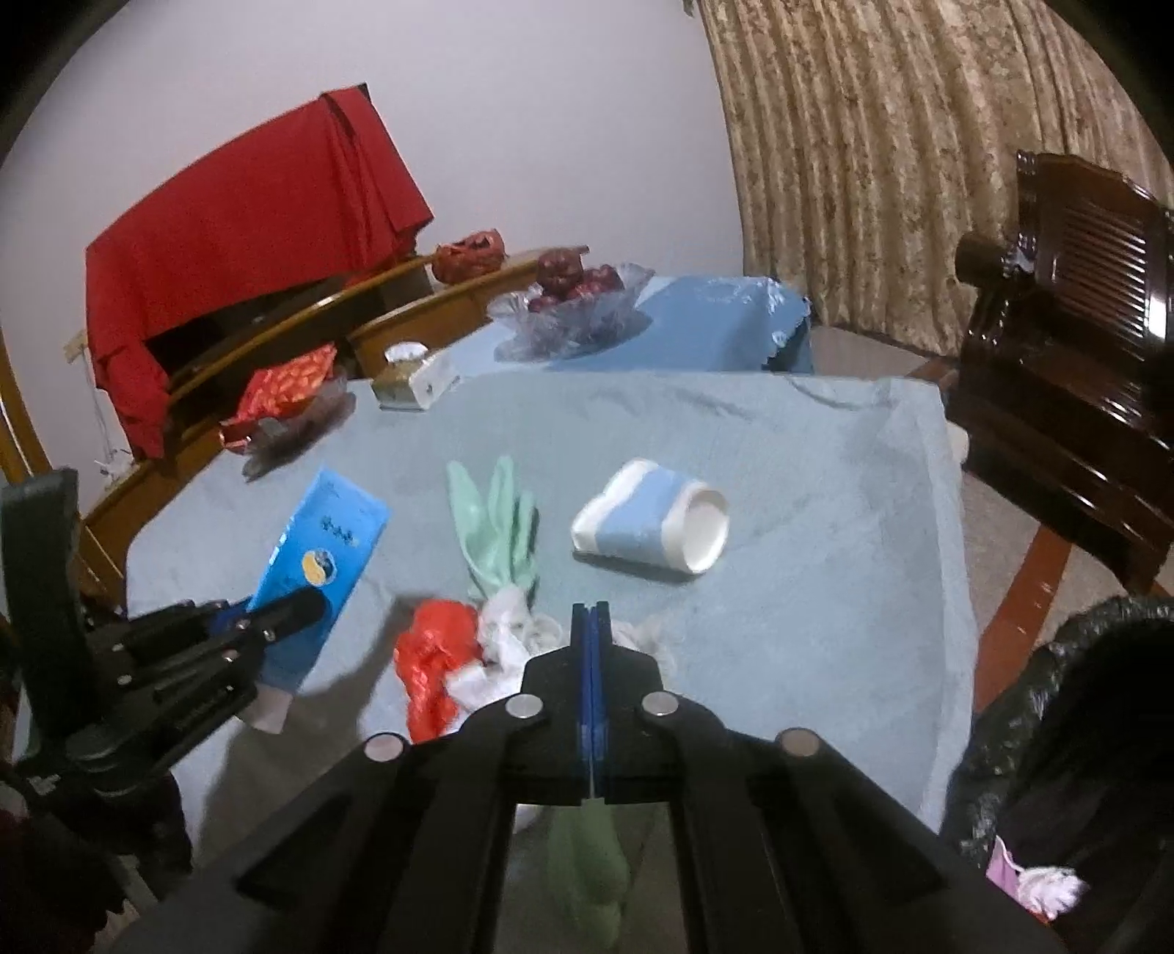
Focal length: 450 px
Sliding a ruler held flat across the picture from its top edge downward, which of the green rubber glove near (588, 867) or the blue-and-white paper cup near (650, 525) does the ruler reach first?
the blue-and-white paper cup
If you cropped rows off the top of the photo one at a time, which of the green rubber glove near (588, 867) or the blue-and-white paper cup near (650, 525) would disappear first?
the blue-and-white paper cup
